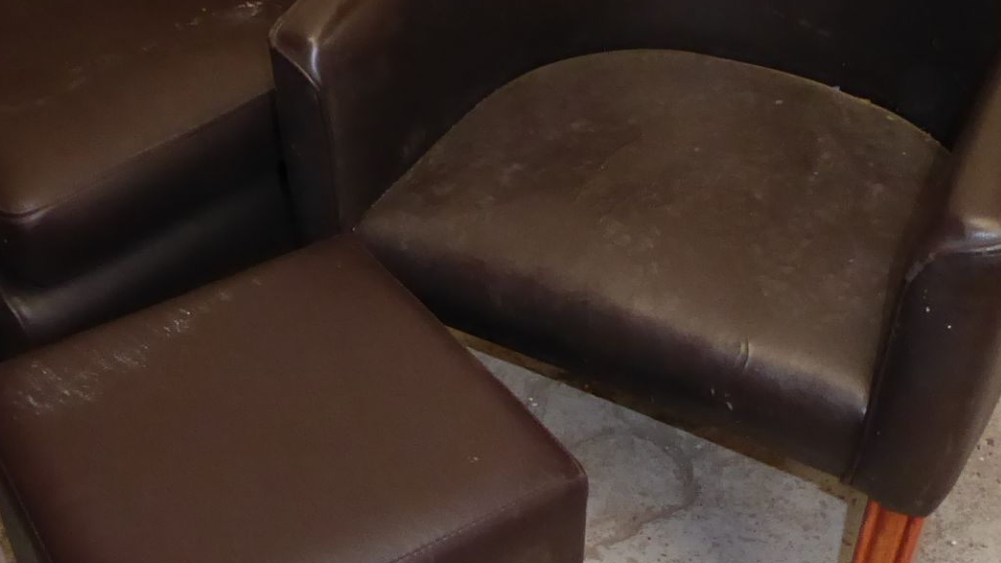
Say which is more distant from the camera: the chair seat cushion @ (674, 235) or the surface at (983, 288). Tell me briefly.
That's the chair seat cushion @ (674, 235).
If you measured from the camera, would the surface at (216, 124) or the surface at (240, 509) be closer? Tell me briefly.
The surface at (240, 509) is nearer the lens.
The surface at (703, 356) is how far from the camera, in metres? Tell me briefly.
Estimated at 1.56 m.
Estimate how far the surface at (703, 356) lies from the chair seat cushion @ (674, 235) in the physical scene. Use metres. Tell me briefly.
It's about 0.14 m.
